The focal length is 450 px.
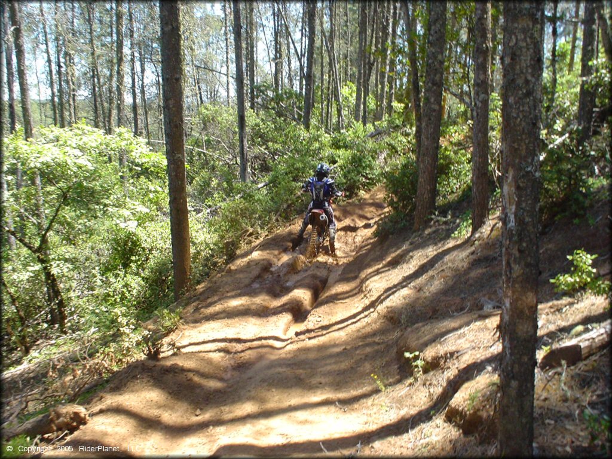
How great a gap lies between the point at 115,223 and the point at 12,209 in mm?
2291

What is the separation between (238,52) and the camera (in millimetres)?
18734

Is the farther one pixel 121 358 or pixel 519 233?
pixel 121 358

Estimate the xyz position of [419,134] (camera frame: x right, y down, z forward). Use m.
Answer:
(3.14, -2.63, 12.46)

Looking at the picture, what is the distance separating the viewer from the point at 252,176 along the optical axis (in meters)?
21.9

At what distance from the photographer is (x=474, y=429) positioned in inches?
156

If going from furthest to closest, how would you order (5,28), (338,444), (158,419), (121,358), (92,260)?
(5,28), (92,260), (121,358), (158,419), (338,444)

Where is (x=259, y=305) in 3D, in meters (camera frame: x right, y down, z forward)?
(-0.99, 1.61, 9.52)

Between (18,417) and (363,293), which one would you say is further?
(363,293)

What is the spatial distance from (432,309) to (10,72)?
2199cm

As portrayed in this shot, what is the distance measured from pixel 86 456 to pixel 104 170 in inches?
344

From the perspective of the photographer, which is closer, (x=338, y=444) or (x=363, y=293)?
(x=338, y=444)

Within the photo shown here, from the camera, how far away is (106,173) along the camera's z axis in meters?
11.7

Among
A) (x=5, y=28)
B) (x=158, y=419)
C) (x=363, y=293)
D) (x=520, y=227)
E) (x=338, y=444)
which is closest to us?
(x=520, y=227)

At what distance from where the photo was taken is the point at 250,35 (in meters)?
28.4

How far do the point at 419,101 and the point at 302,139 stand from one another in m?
7.42

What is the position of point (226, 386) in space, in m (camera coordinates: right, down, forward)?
(-1.19, 2.34, 6.69)

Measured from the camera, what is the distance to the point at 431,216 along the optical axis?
10914mm

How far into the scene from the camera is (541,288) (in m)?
6.17

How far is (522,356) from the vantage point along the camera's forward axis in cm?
329

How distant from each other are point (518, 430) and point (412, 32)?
33.1 feet

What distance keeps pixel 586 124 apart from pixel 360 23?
2182 cm

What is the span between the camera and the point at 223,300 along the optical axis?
9.55 m
